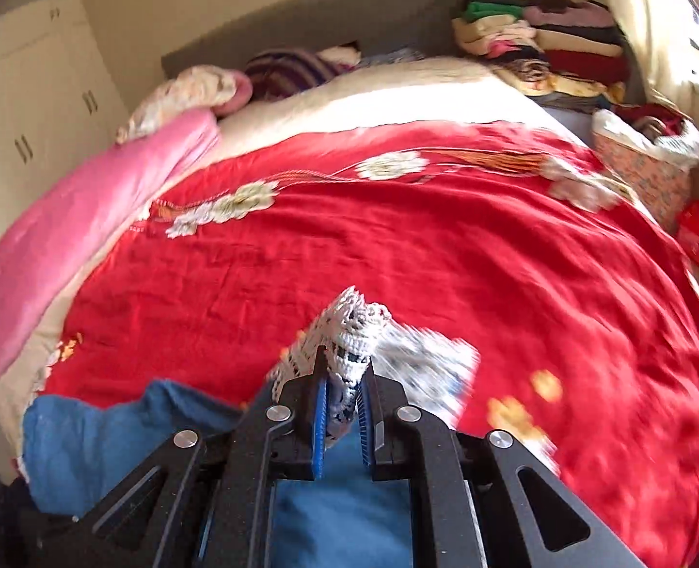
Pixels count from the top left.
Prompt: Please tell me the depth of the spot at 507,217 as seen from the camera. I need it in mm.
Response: Roughly 253 mm from the viewpoint.

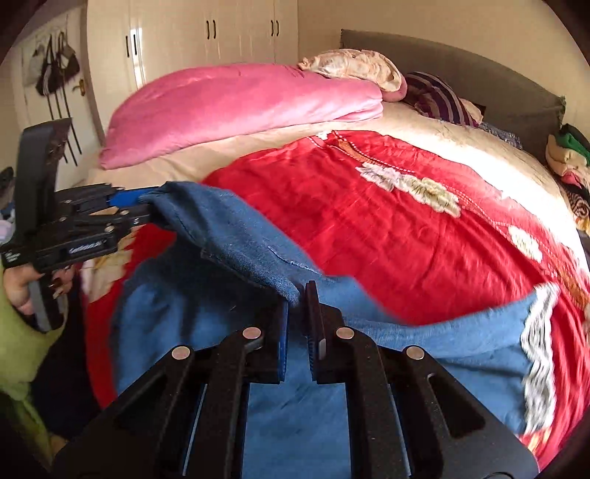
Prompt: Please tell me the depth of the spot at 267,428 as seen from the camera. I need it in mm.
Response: Roughly 122 mm from the viewpoint.

